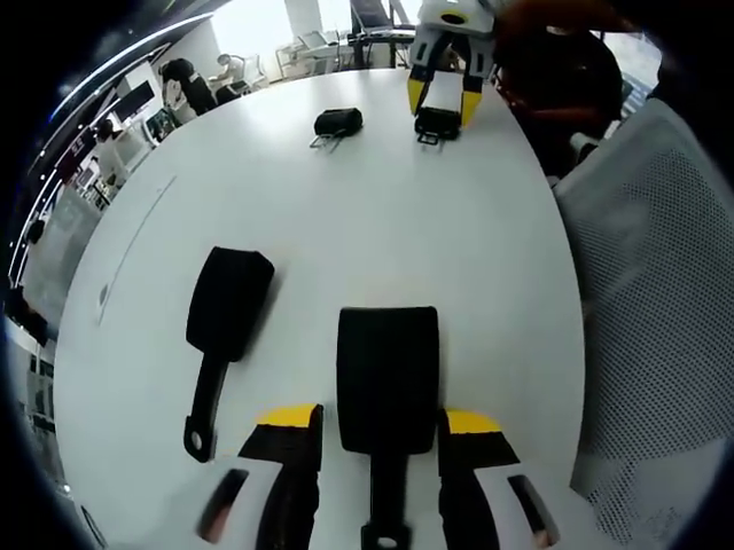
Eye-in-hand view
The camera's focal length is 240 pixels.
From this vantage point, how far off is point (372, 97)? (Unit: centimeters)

28.9 centimeters, roughly.

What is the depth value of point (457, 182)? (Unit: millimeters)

Somewhere near 190 millimeters.

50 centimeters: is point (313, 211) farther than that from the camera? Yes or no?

no

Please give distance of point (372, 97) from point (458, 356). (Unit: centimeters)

They're about 37.6 centimeters apart.

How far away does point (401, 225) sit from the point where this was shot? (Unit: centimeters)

The camera is 17.3 centimeters from point (401, 225).

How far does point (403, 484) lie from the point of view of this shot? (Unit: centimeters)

Somewhere near 10.4 centimeters.

